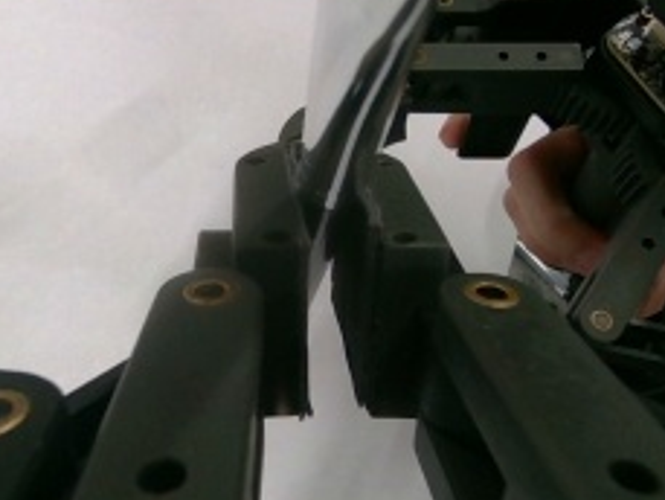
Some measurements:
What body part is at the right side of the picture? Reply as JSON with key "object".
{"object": "hand"}

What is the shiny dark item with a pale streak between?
the two gripper jaws

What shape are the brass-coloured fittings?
They are round rings.

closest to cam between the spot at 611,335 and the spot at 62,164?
The spot at 611,335

